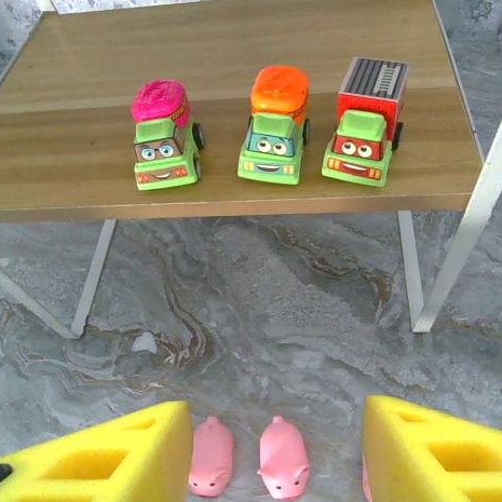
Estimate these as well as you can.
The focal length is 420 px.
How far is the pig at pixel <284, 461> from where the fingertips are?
19.4 centimetres
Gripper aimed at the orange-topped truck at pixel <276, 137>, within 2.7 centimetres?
nope
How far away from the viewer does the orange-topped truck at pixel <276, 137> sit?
18.6 centimetres
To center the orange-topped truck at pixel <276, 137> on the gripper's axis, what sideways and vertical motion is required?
right by 0.1 centimetres, up by 4.1 centimetres
